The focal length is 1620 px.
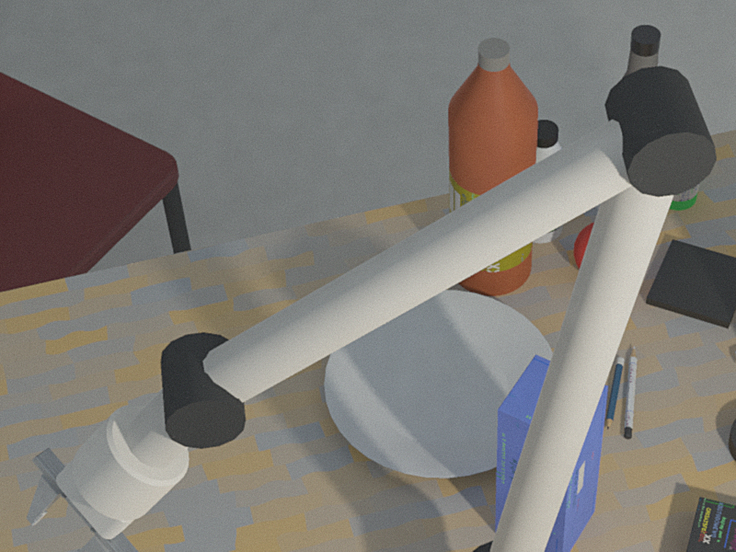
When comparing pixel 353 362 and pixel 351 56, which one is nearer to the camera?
pixel 353 362

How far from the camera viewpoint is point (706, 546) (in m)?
1.49

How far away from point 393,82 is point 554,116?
321 mm

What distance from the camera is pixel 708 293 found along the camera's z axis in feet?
5.59

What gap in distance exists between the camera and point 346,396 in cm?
163.3

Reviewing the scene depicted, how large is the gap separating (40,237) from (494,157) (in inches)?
35.98

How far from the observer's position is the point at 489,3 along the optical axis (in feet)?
10.69

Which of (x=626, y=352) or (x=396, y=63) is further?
(x=396, y=63)

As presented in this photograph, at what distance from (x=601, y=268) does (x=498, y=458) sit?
409 mm

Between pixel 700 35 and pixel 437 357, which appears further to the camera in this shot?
pixel 700 35

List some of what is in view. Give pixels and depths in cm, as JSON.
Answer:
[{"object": "tile", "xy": [695, 284], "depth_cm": 171.3}, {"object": "plate", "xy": [432, 384], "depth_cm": 165.2}]

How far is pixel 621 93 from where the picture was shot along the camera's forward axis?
3.280ft

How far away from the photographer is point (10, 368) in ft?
5.57

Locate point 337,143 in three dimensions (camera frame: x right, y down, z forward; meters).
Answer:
(-0.057, -0.246, 3.018)

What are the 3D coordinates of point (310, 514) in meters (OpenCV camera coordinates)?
(-0.055, 0.230, 1.562)

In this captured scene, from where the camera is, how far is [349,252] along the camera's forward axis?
177.9 centimetres

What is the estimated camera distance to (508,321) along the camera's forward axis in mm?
1683

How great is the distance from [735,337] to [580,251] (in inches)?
7.17
